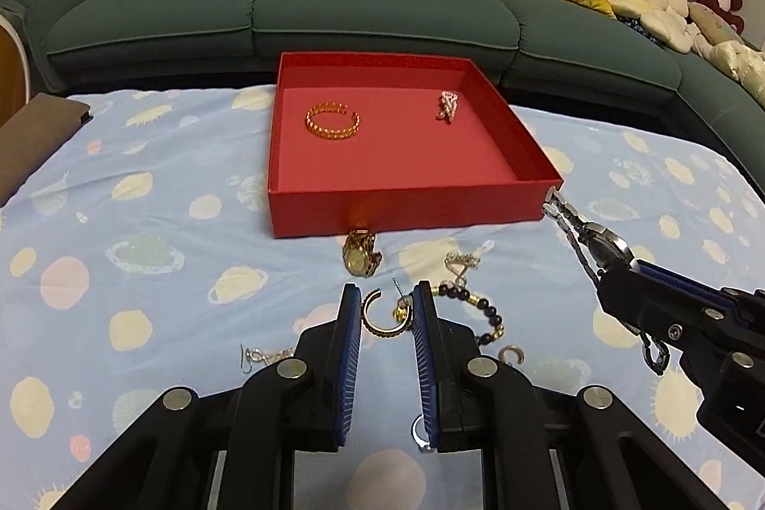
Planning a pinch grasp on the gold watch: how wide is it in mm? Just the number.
28
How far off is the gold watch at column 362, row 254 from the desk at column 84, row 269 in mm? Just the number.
230
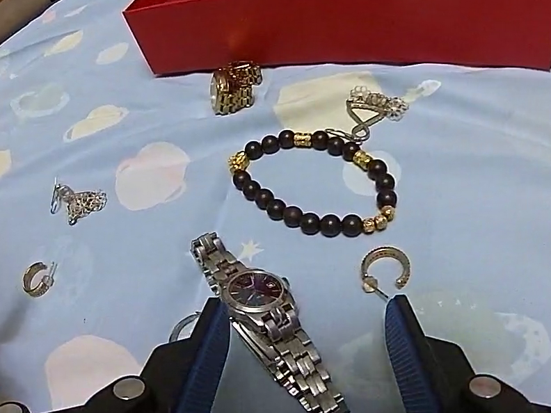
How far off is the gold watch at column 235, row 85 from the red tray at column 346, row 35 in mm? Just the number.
63
